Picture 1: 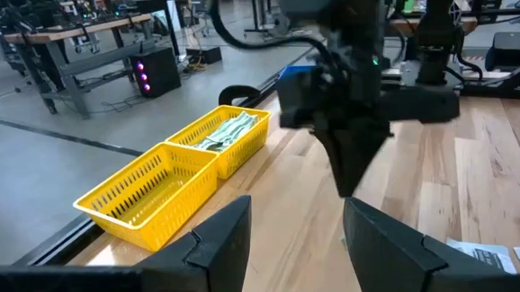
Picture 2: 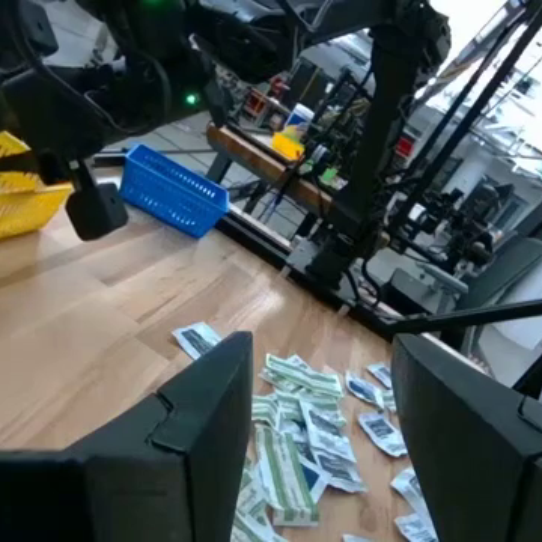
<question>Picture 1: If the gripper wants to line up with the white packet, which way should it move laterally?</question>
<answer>right</answer>
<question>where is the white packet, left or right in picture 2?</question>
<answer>right</answer>
